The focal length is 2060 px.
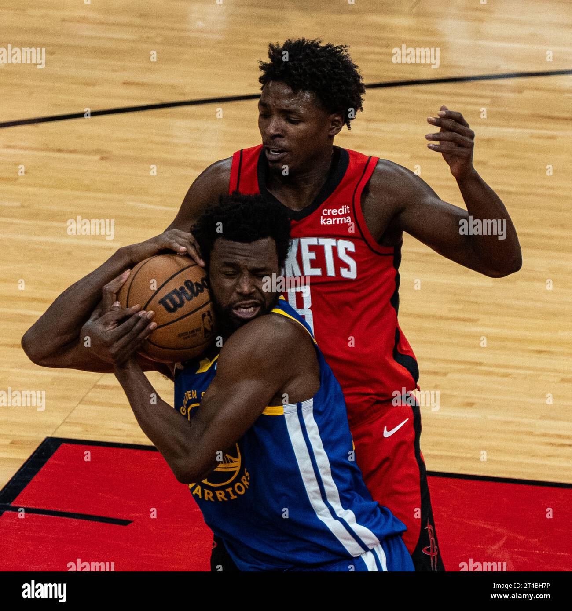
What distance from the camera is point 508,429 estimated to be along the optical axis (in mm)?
9883

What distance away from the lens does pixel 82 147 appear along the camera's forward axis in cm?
1589

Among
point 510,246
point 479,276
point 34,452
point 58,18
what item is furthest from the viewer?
point 58,18

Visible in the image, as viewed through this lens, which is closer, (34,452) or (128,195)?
(34,452)

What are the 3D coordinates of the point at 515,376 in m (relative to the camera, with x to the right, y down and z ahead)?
(1.20, 0.37, 10.76)

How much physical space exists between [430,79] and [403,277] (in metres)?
6.75

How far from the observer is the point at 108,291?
220 inches

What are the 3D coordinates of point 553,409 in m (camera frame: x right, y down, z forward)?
(1.33, 0.52, 10.21)

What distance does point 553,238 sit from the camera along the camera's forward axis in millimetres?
13664

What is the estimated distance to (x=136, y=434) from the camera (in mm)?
9727

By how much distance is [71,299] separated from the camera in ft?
19.4

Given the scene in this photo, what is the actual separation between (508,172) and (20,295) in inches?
191

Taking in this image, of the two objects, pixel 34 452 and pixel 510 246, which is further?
pixel 34 452

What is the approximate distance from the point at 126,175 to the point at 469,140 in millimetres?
9139

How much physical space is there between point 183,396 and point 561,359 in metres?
5.82

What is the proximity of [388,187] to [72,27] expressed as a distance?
587 inches

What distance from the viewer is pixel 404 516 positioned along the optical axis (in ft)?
20.7

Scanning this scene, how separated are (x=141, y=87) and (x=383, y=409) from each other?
12.0 meters

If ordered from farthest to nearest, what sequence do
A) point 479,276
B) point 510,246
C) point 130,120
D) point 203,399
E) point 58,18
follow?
1. point 58,18
2. point 130,120
3. point 479,276
4. point 510,246
5. point 203,399

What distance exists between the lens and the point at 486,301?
1222 centimetres

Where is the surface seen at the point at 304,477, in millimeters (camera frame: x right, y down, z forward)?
(47, 440, 5277)

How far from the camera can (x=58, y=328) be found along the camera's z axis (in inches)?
233

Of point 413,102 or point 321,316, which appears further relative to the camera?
point 413,102
